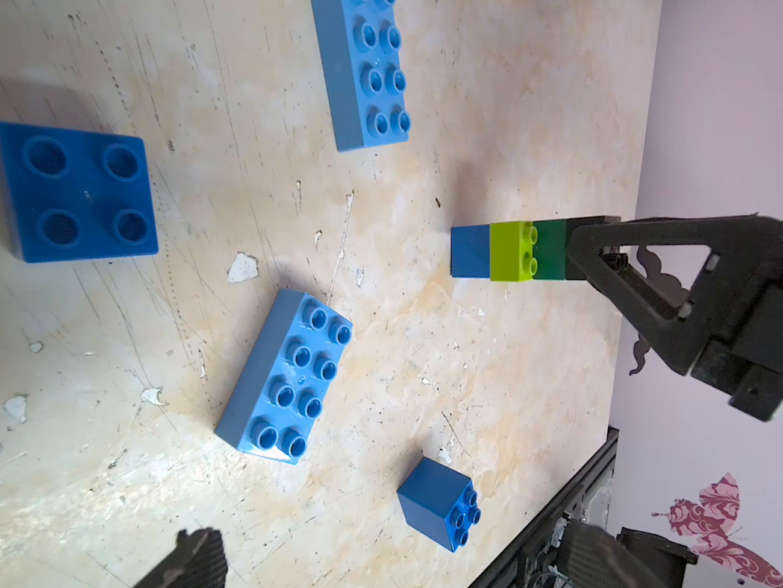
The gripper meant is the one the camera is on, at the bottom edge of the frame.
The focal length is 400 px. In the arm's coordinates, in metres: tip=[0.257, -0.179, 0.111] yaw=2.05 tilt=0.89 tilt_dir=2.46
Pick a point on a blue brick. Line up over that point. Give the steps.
Blue brick: at (77, 186)
Going straight down, the gripper lands at: (213, 438)
Error right in the image ≈ -0.037 m
Error up in the image ≈ 0.082 m
Image right, in the arm's axes = (cos(yaw), sin(yaw)) = (cos(2.05), sin(2.05)) = (-0.461, 0.887)
Image up, in the arm's axes = (-sin(yaw), cos(yaw)) = (-0.887, -0.461)
Move = error right · image right + error up · image up = -0.037 · (-0.461, 0.887) + 0.082 · (-0.887, -0.461) = (-0.056, -0.071) m
New position = tip + move = (0.257, -0.179) + (-0.056, -0.071) = (0.201, -0.250) m
Length of the move = √((-0.056)² + (-0.071)²) = 0.090 m
Lined up before moving (within 0.02 m)? 0.090 ≥ 0.02, so no
